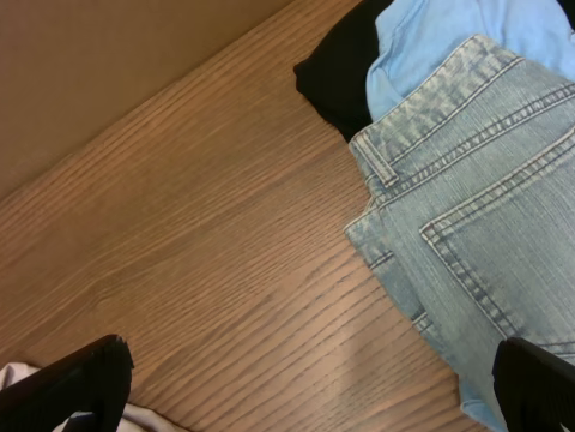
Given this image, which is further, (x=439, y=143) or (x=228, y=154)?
(x=228, y=154)

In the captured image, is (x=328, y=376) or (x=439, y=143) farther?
(x=328, y=376)

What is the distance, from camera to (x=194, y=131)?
1.321 feet

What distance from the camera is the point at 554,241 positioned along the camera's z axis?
0.240 metres

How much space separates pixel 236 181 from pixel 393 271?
170 mm

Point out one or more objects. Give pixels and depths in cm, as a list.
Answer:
- denim shorts (531, 228): 24.5 cm
- blue garment (435, 48): 29.9 cm

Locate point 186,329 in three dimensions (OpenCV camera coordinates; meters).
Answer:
(-0.089, 0.101, 0.352)

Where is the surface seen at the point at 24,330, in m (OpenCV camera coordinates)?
(-0.260, 0.113, 0.399)

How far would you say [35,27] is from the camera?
0.324 m

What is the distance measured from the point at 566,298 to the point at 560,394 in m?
0.214

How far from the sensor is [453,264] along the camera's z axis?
26.5cm

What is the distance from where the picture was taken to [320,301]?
1.062ft

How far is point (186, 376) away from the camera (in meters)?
0.341

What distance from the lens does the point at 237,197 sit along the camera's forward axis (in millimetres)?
370

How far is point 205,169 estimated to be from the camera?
38.8cm

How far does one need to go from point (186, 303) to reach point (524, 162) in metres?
0.295

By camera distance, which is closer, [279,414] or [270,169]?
[279,414]

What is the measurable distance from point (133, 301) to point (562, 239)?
13.94 inches
